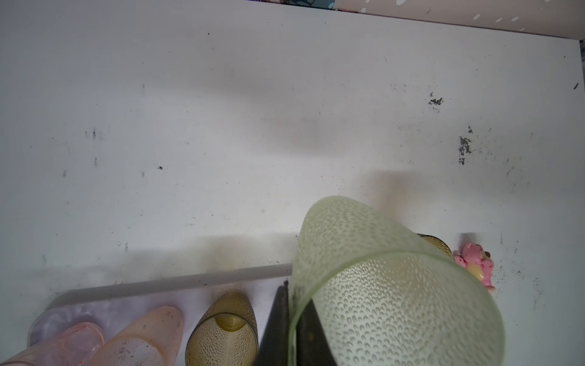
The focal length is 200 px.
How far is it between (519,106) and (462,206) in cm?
21.8

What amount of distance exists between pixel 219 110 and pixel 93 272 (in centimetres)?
26.6

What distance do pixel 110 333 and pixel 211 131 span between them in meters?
0.28

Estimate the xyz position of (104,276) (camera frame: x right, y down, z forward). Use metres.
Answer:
(-0.250, 0.123, 0.274)

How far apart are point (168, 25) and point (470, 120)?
524 mm

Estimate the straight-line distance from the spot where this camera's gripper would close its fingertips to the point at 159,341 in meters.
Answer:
0.20

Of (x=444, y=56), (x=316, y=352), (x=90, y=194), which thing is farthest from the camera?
(x=444, y=56)

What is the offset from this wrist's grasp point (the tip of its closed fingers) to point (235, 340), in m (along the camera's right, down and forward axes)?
(-0.072, 0.146, 0.173)

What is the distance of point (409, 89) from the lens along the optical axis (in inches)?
14.07

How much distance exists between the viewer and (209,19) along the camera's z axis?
1.054 ft

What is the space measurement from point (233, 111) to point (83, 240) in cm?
26.0

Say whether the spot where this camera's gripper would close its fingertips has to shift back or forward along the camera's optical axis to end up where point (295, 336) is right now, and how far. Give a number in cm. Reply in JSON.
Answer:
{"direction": "back", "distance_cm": 2.2}

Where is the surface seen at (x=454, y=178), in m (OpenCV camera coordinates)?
(0.281, 0.001, 0.355)

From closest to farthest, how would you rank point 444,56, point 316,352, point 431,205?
1. point 316,352
2. point 431,205
3. point 444,56

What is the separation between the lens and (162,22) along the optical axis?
1.022 ft

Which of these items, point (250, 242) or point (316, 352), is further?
point (250, 242)

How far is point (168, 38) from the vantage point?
31.1 centimetres

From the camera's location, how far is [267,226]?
0.31 meters

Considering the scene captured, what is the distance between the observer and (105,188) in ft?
0.93

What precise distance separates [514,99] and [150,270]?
0.67 meters

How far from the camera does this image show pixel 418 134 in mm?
353

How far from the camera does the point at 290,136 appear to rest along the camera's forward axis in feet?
1.06

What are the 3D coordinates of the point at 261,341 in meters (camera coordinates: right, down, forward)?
(-0.009, 0.048, 0.065)

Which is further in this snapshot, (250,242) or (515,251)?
(515,251)

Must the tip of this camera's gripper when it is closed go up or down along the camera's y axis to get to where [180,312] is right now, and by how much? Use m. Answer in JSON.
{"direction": "down", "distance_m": 0.120}

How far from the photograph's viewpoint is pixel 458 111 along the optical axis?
0.37 meters

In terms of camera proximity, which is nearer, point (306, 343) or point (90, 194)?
point (306, 343)
